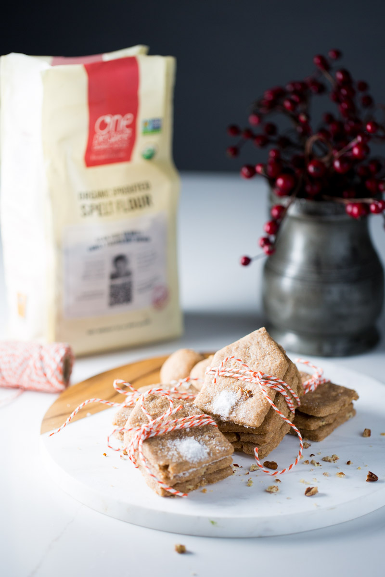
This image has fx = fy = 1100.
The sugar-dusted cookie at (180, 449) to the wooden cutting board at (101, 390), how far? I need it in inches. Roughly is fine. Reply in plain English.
The straight-line distance between the sugar-dusted cookie at (180, 449) and the wooden cutting board at (101, 390) is 6 in.
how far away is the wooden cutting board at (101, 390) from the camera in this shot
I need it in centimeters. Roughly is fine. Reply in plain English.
The wooden cutting board at (101, 390) appears at a camera distance of 84 cm.
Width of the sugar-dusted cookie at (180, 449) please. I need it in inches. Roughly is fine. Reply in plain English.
The estimated width of the sugar-dusted cookie at (180, 449) is 2 in.
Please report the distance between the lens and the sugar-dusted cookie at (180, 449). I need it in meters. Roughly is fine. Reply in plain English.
The sugar-dusted cookie at (180, 449) lies at roughly 0.70 m from the camera.
